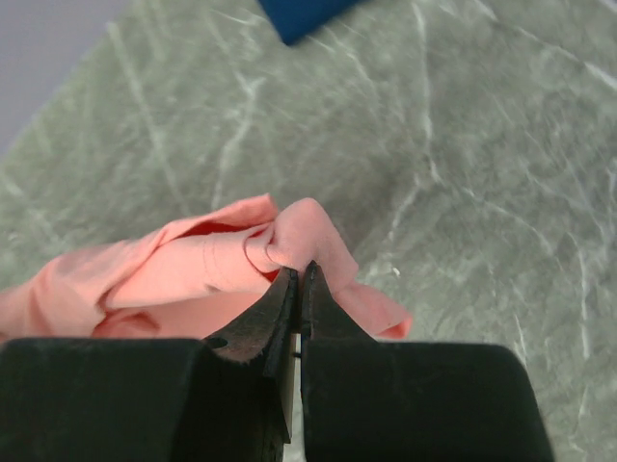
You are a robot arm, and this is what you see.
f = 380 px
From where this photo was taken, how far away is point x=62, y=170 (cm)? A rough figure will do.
45 cm
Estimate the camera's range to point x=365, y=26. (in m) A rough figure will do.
0.35 m
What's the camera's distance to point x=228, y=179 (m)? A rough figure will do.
0.38 m
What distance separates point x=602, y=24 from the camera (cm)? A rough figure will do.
29 cm
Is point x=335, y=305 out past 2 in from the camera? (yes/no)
yes
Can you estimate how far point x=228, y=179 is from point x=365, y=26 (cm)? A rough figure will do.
20 cm
